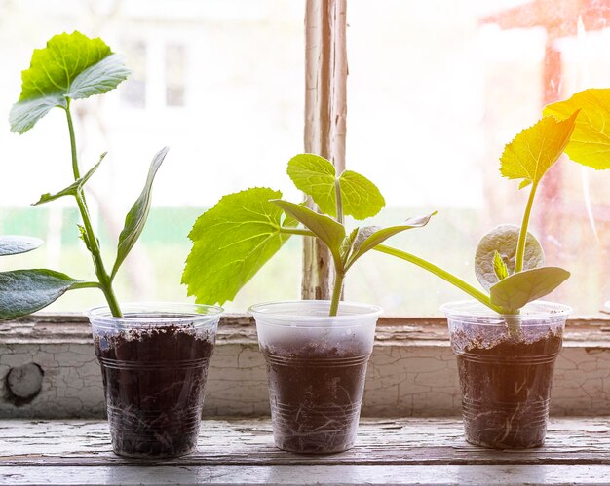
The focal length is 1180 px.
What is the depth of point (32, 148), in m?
0.719
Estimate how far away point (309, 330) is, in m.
0.618
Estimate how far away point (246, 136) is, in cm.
72.4
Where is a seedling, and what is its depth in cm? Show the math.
Location: (278, 220)
Endpoints: (186, 261), (432, 214)
Apparent span = √((432 - 186)² + (261 - 214)²) = 250 px
Physical span ≈ 13.8 cm
Depth = focal length × physical span / apparent span = 1180 × 13.8 / 250 = 65.1 cm
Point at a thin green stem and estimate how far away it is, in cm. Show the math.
Location: (89, 228)
Endpoints: (69, 101), (114, 316)
Apparent span = √((114 - 69)² + (316 - 101)²) = 220 px
Physical span ≈ 11.6 cm
Depth = focal length × physical span / apparent span = 1180 × 11.6 / 220 = 62.2 cm
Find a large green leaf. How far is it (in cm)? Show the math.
Location: (137, 214)
Endpoints: (112, 278), (165, 147)
Apparent span = √((165 - 112)² + (278 - 147)²) = 141 px
Physical span ≈ 7.3 cm
Depth = focal length × physical span / apparent span = 1180 × 7.3 / 141 = 61.1 cm
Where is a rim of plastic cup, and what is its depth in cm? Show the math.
Location: (153, 308)
Endpoints: (85, 314), (223, 311)
Apparent span = √((223 - 85)² + (314 - 311)²) = 138 px
Physical span ≈ 7.8 cm
Depth = focal length × physical span / apparent span = 1180 × 7.8 / 138 = 66.7 cm
